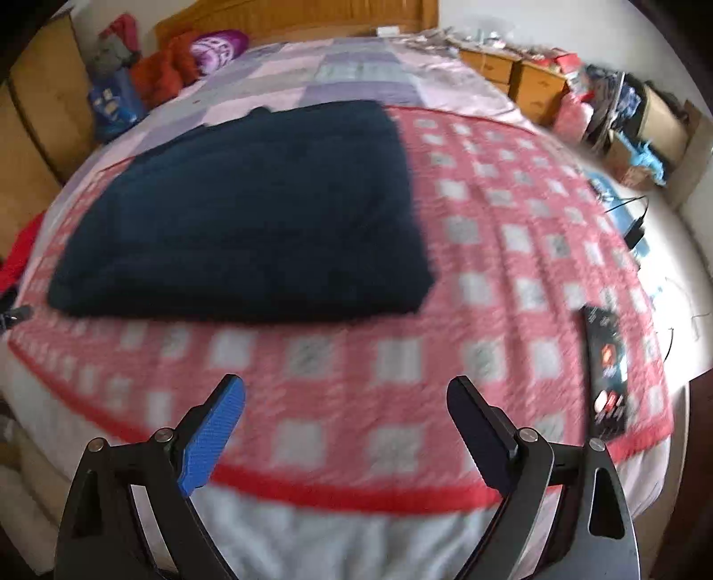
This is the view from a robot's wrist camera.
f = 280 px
point 536,380 distance to camera: 232 millimetres
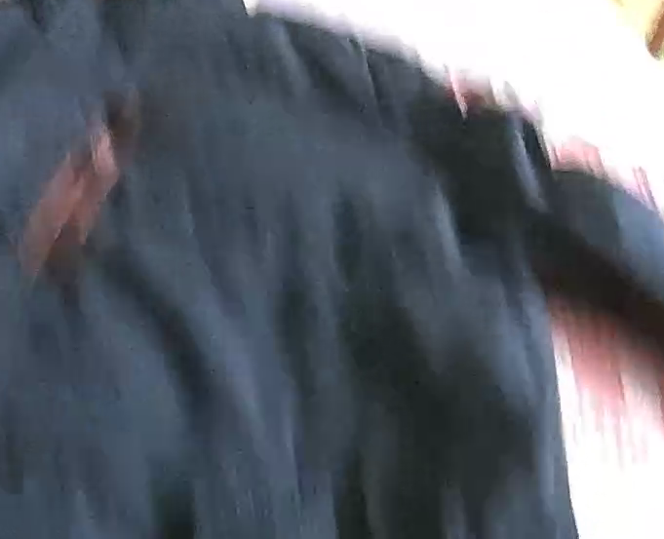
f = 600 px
point 433,162 distance to camera: 348 millimetres
